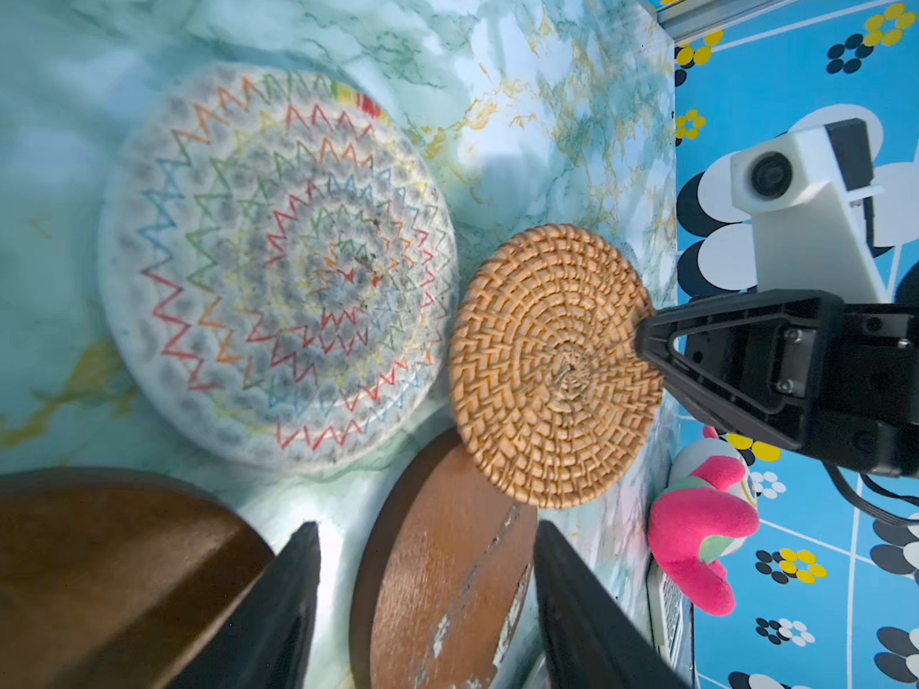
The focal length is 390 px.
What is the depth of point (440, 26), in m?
0.151
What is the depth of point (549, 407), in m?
0.154
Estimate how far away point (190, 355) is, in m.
0.085
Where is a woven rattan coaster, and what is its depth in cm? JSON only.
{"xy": [556, 395], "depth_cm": 15.5}
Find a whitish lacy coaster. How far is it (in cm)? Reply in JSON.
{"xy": [277, 237], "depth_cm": 10.0}
